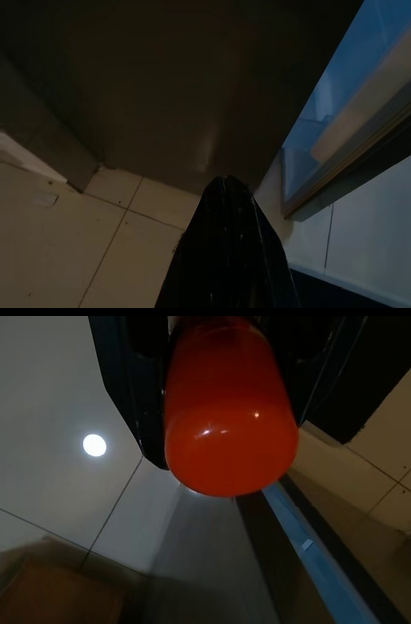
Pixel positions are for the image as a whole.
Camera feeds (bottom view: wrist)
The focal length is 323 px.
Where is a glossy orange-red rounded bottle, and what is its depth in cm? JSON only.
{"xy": [230, 405], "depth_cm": 5.7}
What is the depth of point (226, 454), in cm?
6.2
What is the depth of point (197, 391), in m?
0.061
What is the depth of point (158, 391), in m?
0.069
